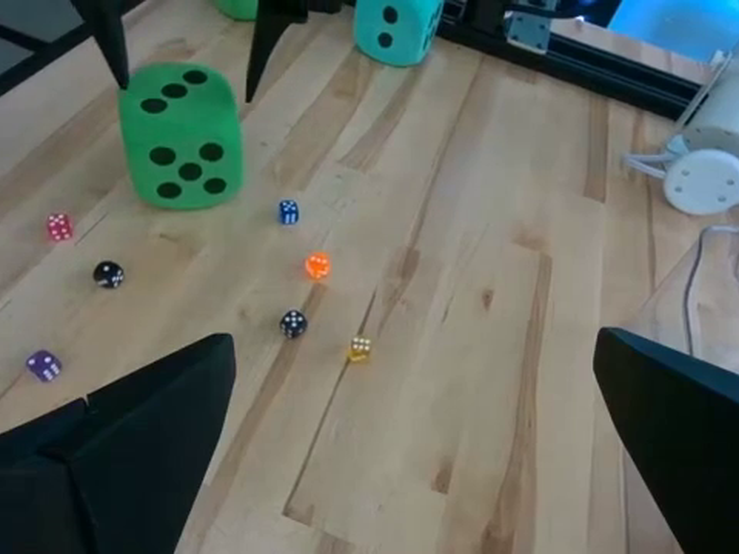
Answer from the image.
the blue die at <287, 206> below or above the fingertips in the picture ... above
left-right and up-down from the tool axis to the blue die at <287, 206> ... 8.3 centimetres to the left, 3.4 centimetres down
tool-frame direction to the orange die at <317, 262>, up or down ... down
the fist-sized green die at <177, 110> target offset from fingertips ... 14.8 centimetres to the left, 4.0 centimetres up, 26.0 centimetres forward
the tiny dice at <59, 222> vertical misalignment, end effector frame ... 3.3 centimetres down
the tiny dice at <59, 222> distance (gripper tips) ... 33.8 centimetres
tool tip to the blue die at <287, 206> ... 30.5 centimetres
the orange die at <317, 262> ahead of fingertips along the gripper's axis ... 25.3 centimetres
